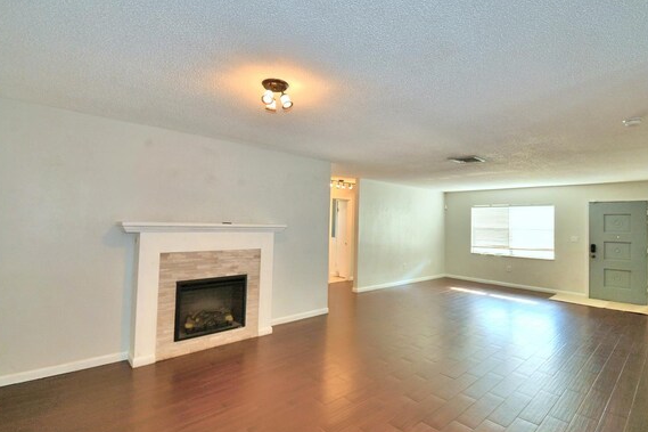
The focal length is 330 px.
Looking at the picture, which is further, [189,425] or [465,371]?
[465,371]

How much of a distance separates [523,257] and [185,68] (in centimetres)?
841

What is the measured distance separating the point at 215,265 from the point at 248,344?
1059 millimetres

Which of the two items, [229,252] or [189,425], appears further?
[229,252]

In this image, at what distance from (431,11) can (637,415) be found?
11.4ft

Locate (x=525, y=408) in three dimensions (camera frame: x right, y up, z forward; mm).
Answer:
(1674, -1596, 2691)

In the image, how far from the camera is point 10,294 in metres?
3.00

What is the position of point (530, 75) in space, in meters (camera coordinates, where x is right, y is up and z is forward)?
(1.37, 0.93, 2.13)

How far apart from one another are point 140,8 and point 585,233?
8663 mm

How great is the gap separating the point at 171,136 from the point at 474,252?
799cm

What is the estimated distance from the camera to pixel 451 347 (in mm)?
4039

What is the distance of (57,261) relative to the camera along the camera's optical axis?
3.20m

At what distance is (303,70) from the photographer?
218cm

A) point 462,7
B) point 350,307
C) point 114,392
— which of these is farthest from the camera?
point 350,307

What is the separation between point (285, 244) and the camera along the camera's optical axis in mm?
4876

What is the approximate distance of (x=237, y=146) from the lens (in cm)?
436

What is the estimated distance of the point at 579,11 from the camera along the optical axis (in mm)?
1479

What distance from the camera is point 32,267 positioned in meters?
3.09

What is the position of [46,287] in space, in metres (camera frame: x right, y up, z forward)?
(-2.62, -0.68, 3.14)

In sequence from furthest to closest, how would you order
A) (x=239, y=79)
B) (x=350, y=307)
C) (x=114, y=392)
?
(x=350, y=307), (x=114, y=392), (x=239, y=79)

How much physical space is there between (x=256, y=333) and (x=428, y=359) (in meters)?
2.17

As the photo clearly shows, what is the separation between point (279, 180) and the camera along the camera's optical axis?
4.82 meters
